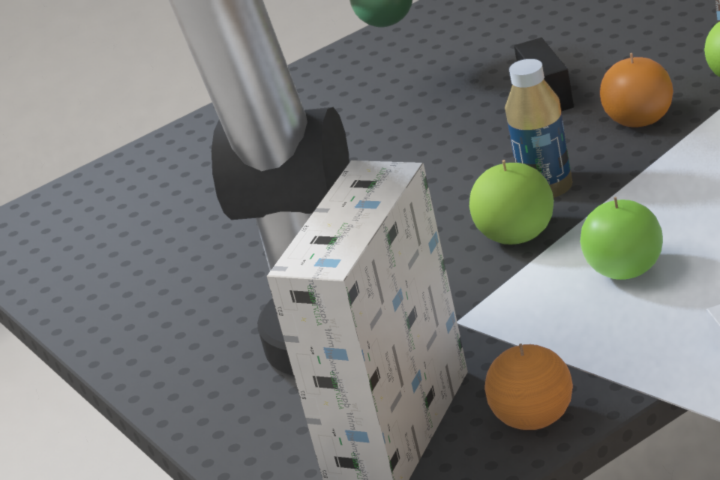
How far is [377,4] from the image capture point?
184.1 cm

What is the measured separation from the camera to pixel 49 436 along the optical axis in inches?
102.49

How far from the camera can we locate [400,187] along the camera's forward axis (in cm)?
136.3

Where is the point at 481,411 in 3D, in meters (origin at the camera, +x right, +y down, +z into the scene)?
(0.097, 0.137, 1.446)

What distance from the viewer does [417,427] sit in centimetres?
140.2

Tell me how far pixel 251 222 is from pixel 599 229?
39.4 centimetres

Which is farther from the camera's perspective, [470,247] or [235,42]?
[470,247]

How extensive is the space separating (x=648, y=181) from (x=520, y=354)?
13.93 inches

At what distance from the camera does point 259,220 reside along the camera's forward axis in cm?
148.6

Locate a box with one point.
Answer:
(370,322)

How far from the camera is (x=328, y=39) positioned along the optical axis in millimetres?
3535

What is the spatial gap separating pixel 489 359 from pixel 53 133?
2068 millimetres

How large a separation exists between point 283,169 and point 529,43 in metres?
0.520

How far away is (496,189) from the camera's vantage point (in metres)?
1.604

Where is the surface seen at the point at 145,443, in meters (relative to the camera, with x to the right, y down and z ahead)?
(-0.180, 0.171, 1.516)

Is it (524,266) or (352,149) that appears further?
(352,149)

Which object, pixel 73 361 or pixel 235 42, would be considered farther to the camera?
pixel 73 361

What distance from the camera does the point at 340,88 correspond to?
1.975 meters
